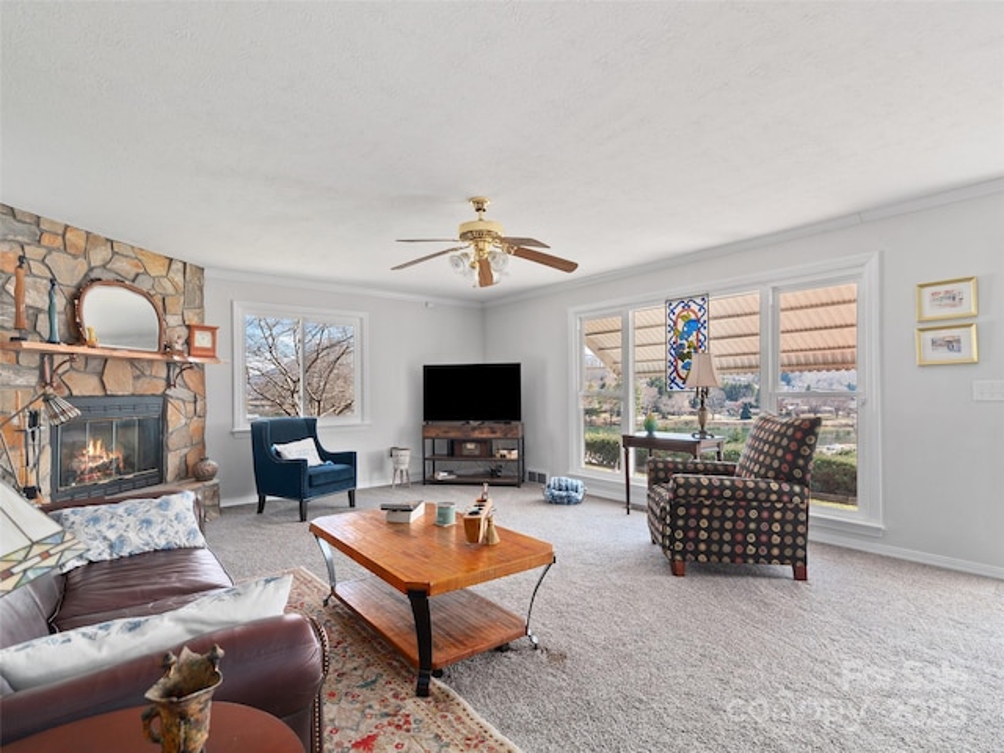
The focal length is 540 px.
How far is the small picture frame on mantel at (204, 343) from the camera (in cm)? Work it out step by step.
Edge pixels: (202, 324), (202, 358)
Real size: about 31.1 cm
Size in the image = 358 - 324 = 34 px
Distance = focal length * real size / size in the image = 540 * 31.1 / 34 = 493.9 cm
